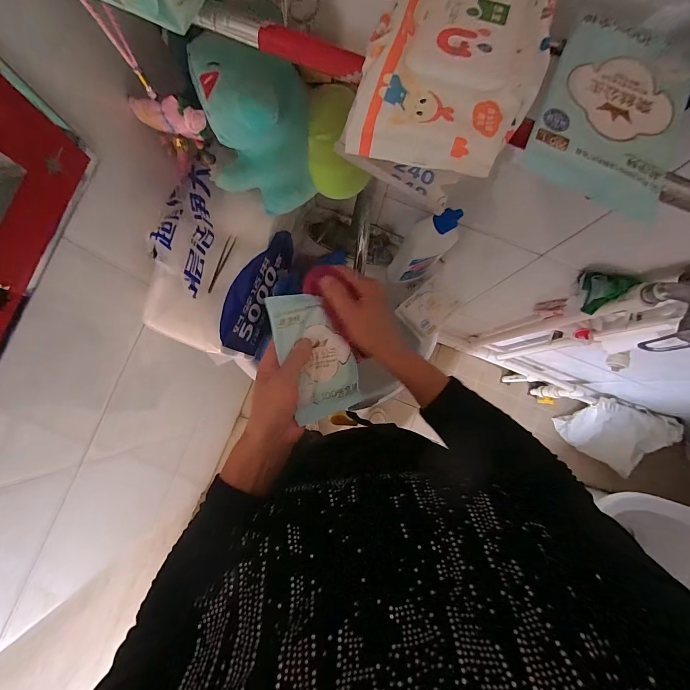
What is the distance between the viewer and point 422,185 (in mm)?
265

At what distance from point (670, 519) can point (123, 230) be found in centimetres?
165.0

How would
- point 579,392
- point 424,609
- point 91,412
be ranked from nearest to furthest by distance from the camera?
1. point 424,609
2. point 91,412
3. point 579,392

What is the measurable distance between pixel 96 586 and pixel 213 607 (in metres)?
0.86

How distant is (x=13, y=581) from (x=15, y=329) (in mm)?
382

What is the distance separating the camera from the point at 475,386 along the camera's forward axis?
1510 millimetres

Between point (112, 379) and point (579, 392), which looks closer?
point (112, 379)

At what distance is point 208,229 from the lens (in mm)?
476

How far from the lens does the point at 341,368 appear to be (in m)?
0.42

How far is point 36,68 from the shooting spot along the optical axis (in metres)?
0.29

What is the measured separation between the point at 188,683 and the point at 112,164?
0.48 meters

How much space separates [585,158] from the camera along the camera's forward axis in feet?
0.76

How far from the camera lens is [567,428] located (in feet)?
4.70

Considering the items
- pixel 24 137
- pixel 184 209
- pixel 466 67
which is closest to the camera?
pixel 466 67

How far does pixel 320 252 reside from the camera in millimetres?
695

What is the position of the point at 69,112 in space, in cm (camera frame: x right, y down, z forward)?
(-26.3, -22.2, 33.1)

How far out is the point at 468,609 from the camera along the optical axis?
0.643 ft

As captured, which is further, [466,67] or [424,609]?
[466,67]

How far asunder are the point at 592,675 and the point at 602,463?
1.62 meters

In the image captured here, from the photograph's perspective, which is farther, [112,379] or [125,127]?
[112,379]

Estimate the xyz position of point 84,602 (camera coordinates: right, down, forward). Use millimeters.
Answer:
(-590, 581, 762)

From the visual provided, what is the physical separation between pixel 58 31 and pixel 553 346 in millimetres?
1048

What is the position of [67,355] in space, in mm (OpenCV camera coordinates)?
(-352, 14, 433)
